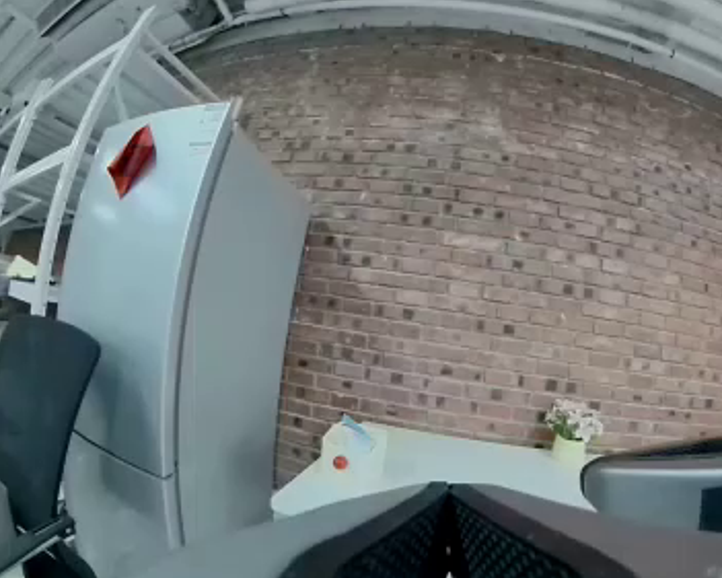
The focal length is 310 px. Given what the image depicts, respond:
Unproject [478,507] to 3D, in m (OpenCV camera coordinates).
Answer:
(0.032, 0.065, 0.074)

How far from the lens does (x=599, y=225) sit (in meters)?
0.912

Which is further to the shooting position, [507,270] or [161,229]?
[507,270]

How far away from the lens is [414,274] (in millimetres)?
1080

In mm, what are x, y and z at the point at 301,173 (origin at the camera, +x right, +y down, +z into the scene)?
(-250, -467, 1279)

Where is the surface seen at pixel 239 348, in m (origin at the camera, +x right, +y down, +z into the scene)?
(-0.341, 0.158, 0.860)

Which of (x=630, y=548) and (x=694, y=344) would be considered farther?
(x=694, y=344)

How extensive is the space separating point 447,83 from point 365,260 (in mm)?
824

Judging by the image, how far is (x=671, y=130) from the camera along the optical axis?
86.3cm

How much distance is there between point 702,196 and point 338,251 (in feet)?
4.966

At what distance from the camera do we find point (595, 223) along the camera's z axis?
91.8 centimetres

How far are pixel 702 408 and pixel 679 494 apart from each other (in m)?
1.352

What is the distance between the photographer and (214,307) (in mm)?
751

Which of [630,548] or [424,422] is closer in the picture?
[630,548]

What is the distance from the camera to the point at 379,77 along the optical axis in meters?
1.262

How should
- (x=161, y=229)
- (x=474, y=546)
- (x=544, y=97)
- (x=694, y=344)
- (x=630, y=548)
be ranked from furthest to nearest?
1. (x=544, y=97)
2. (x=694, y=344)
3. (x=161, y=229)
4. (x=474, y=546)
5. (x=630, y=548)

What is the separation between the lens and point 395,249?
1.113 metres

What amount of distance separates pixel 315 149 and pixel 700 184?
5.313 feet

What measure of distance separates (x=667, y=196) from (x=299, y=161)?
149.4 centimetres

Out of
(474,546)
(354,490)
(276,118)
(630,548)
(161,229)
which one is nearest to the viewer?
(630,548)

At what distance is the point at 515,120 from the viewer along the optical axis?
3.489 feet

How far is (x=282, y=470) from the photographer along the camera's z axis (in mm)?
1125

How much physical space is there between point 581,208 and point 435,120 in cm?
65.7
